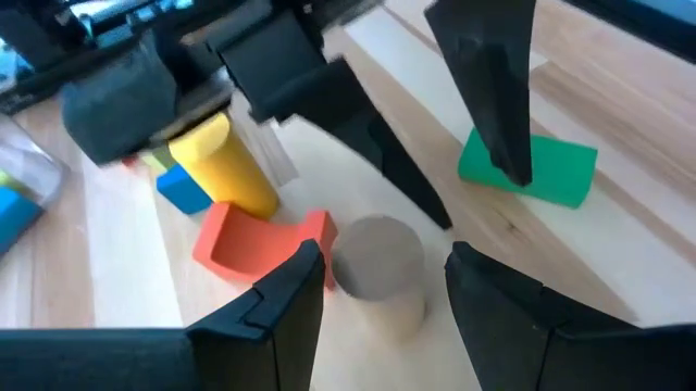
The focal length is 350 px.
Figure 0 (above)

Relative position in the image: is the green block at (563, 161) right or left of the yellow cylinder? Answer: right
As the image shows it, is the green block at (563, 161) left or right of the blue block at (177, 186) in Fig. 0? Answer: right
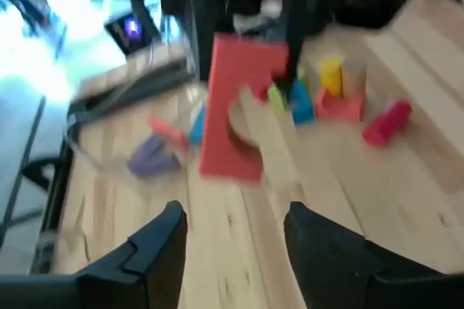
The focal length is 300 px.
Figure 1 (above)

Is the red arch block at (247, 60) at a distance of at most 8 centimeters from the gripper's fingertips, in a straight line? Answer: yes
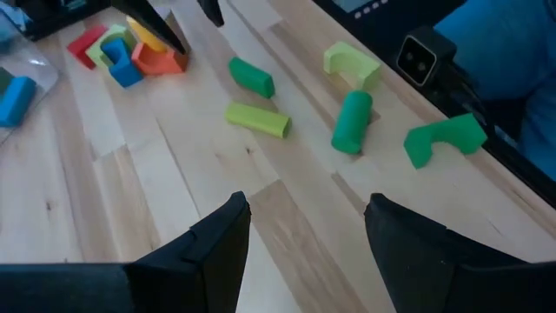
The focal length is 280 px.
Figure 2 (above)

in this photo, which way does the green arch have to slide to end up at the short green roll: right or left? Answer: left
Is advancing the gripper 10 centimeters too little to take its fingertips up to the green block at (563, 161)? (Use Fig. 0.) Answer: no
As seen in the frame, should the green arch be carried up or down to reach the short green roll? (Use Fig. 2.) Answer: up
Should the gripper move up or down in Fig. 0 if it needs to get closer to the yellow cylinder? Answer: up
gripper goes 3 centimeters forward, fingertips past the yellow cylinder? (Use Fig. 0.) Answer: no
